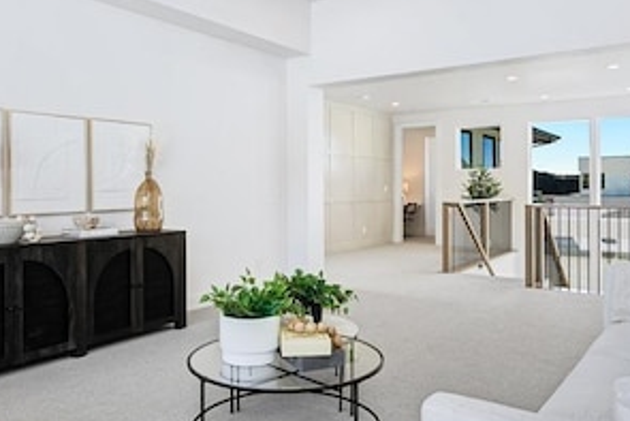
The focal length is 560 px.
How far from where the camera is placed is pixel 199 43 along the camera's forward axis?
4.84 m

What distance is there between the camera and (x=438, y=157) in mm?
10378

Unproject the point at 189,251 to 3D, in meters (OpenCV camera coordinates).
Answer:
(-1.11, 0.34, 4.86)

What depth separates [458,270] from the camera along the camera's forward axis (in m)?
7.46

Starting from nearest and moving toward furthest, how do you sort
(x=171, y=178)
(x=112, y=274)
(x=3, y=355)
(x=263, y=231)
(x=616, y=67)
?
(x=3, y=355), (x=112, y=274), (x=171, y=178), (x=263, y=231), (x=616, y=67)

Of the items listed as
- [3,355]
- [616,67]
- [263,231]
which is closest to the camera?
[3,355]

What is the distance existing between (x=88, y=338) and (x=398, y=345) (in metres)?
2.08

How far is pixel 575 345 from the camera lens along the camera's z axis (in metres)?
3.94

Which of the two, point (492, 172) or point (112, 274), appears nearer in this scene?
point (112, 274)

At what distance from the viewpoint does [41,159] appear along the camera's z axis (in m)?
3.75

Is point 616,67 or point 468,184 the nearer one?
point 616,67

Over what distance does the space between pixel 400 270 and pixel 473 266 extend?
125cm

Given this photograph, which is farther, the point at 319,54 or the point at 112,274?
the point at 319,54

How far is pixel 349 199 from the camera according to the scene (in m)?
9.34

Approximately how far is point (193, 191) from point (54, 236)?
1.40 metres

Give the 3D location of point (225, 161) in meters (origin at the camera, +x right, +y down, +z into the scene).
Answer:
(-0.85, -0.47, 5.19)

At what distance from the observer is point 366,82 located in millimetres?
5408

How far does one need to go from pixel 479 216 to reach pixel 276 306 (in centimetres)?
624

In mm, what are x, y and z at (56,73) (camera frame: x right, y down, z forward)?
(-1818, -967, 3818)

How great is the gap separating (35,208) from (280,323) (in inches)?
88.7

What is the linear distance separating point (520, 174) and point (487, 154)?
753 mm

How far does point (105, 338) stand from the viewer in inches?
150

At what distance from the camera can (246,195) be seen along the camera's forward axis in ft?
17.7
